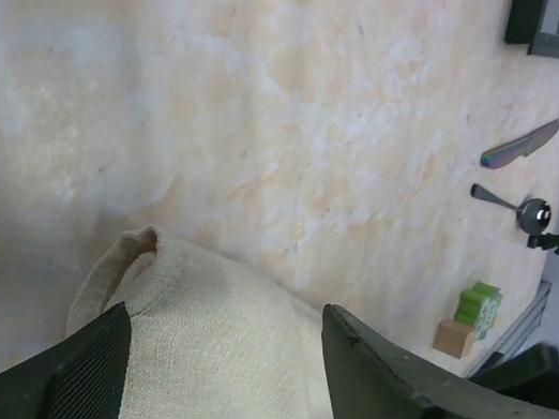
Suppose the small wooden block near (456,334) gets bumped rightward in the photo. Does that move it toward the centre?
[A] no
[B] yes

A

Counting everything to the gripper's left as seen by the camera, is the small wooden block near (456,334) one of the things counted?
[A] yes
[B] no

B

